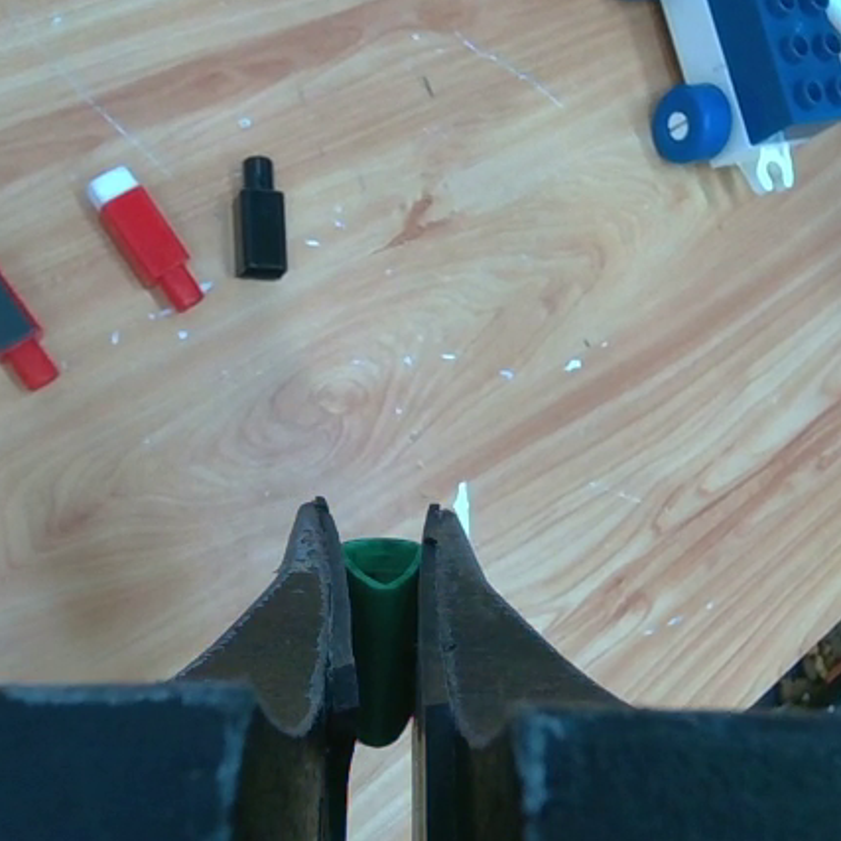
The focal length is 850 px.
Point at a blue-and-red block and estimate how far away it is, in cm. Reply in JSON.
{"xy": [780, 44], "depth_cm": 27.7}
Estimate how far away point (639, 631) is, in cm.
28.5
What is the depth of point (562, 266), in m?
0.290
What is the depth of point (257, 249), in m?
0.239
